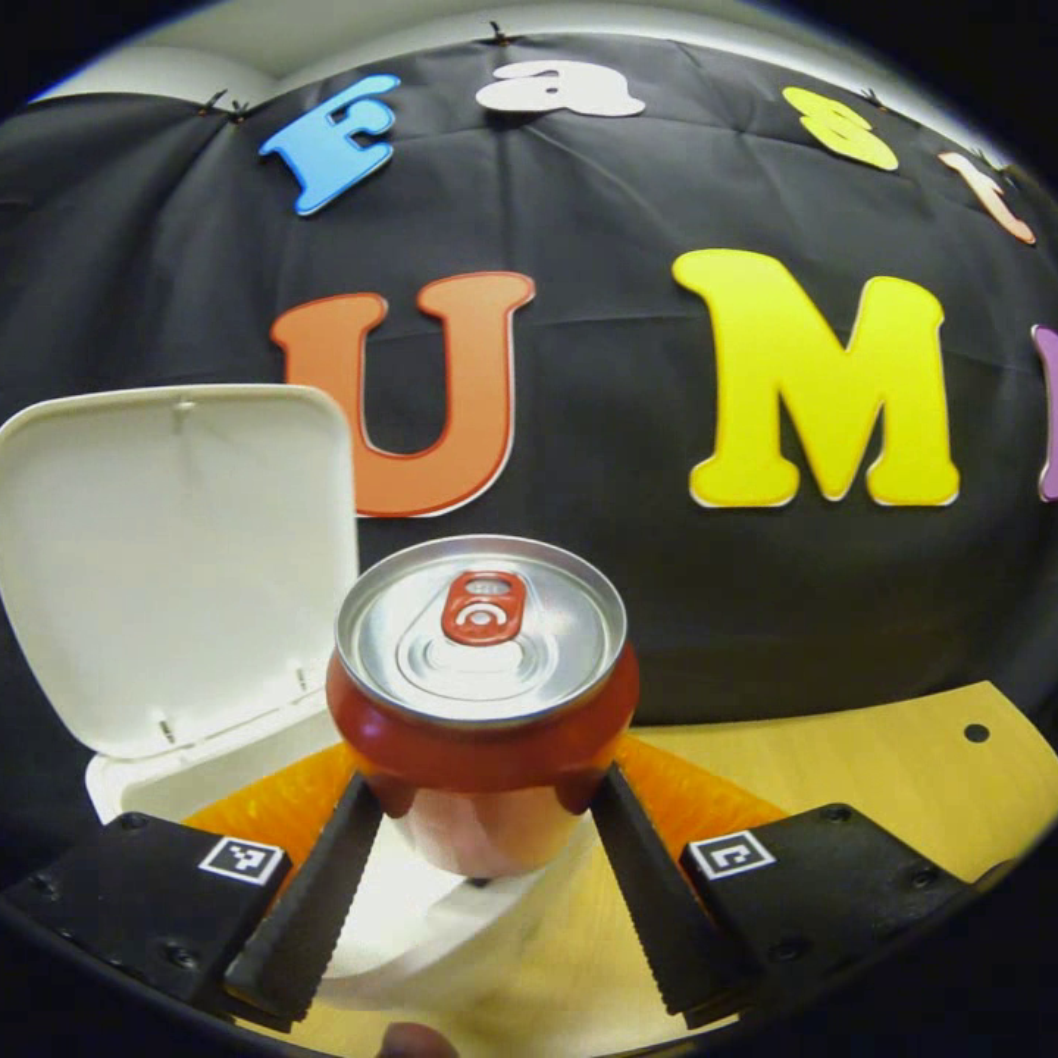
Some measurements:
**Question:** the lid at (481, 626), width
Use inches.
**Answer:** 2.3 in

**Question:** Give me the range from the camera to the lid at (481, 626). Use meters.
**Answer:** 0.094 m

